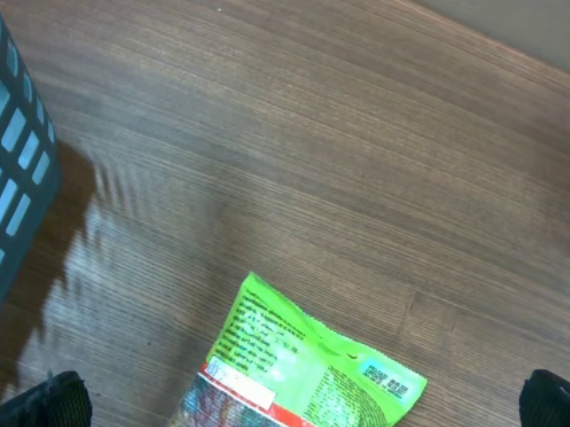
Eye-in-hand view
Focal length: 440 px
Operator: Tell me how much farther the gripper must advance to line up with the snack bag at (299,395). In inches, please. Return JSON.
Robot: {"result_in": 5.1}
